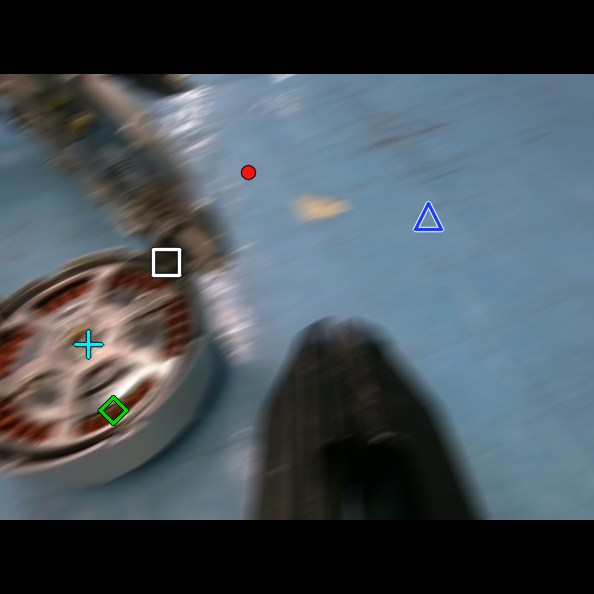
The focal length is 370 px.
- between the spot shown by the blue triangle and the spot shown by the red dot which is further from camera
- The farther one is the spot shown by the red dot.
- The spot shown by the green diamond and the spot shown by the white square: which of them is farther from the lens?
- The farther one is the spot shown by the white square.
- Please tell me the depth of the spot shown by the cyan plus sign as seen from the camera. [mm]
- That's 138 mm.
